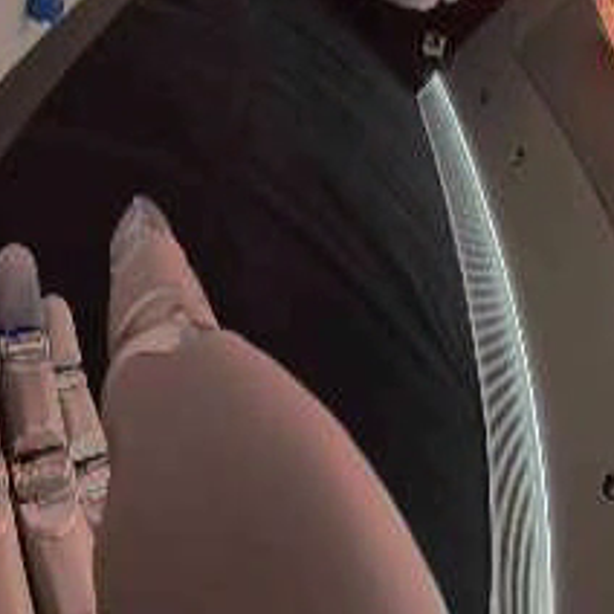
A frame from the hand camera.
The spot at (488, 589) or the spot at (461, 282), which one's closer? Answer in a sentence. The spot at (488, 589) is in front.
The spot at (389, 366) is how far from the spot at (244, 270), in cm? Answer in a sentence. It's about 55 cm.
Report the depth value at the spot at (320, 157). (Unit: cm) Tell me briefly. 141 cm, roughly.
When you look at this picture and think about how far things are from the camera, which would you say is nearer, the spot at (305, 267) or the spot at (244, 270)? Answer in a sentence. The nearer one is the spot at (244, 270).
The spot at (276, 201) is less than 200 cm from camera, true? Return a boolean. true
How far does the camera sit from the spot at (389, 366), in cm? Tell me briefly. 126 cm.
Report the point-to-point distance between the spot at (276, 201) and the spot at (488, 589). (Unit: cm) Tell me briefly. Roughly 138 cm.
